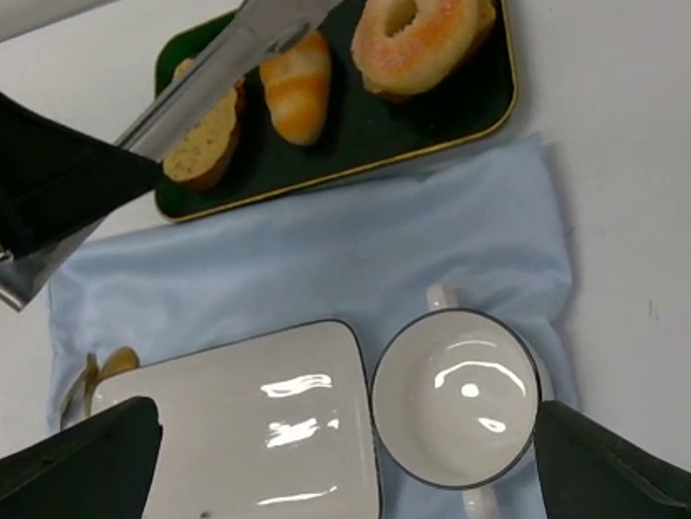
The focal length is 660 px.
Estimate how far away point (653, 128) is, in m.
0.42
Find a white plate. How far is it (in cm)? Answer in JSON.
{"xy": [266, 462], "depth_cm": 47.5}
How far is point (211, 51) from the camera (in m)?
0.34
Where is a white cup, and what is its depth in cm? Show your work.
Position in the image: (460, 387)
Edges: (411, 474), (514, 334)
Size in the image = √((514 - 411)² + (474 - 334)²) = 174 px
Actual size ≈ 10.4 cm
Depth = focal length × actual size / size in the image = 660 × 10.4 / 174 = 39.4 cm
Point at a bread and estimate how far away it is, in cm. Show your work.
Position in the image: (296, 77)
Edges: (265, 98), (329, 84)
Size in the image = √((329 - 265)² + (98 - 84)²) = 66 px
Actual size ≈ 5.1 cm
Depth = focal length × actual size / size in the image = 660 × 5.1 / 66 = 51.0 cm
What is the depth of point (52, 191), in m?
0.30
